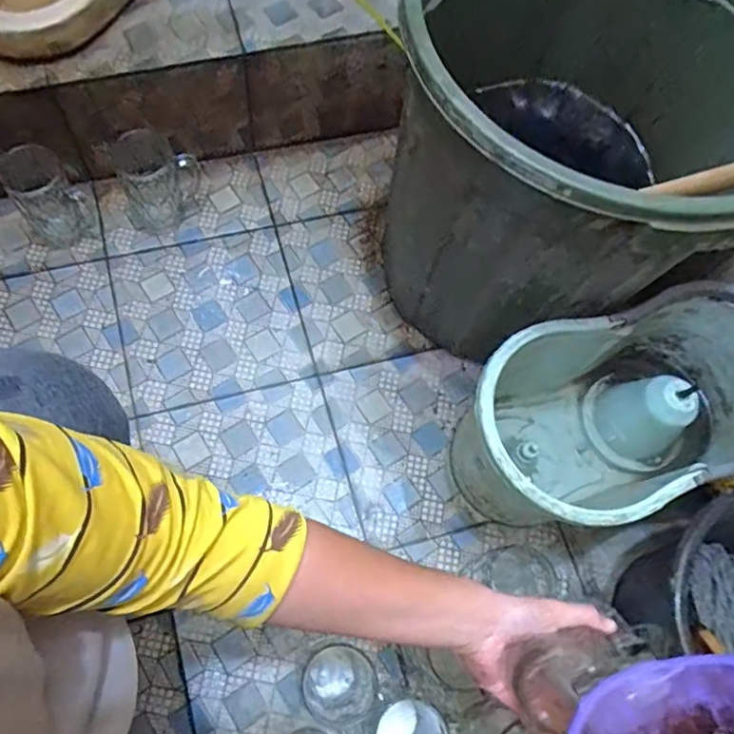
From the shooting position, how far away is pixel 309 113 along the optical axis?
89.6cm

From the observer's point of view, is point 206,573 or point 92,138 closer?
point 206,573

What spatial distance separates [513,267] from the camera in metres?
0.608

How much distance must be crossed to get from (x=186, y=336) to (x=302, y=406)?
191 mm

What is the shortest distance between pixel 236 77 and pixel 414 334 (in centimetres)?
42.2

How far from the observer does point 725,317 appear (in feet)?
2.357

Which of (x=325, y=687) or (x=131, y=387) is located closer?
(x=325, y=687)

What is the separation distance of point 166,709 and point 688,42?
0.939 meters

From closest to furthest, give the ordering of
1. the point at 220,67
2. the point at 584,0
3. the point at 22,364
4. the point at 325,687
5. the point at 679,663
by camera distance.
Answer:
the point at 22,364 < the point at 679,663 < the point at 325,687 < the point at 584,0 < the point at 220,67

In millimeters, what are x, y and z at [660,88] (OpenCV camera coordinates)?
(346, -328, 757)

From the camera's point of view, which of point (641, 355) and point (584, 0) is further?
point (641, 355)

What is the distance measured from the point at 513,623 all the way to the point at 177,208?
2.259 ft

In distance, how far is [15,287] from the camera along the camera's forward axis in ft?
2.593

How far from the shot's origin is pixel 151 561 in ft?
0.990

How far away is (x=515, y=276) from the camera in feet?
2.023

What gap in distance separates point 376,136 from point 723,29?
1.506ft

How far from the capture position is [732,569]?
2.335ft

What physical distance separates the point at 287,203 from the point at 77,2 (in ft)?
1.148

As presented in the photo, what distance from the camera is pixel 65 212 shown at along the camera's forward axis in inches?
30.43

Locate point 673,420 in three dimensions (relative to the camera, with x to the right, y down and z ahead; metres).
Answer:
(0.360, 0.066, 0.722)

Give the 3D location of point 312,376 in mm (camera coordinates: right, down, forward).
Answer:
(-77, 14, 799)

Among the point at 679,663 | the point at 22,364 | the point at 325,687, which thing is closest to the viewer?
the point at 22,364

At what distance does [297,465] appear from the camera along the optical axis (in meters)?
0.744
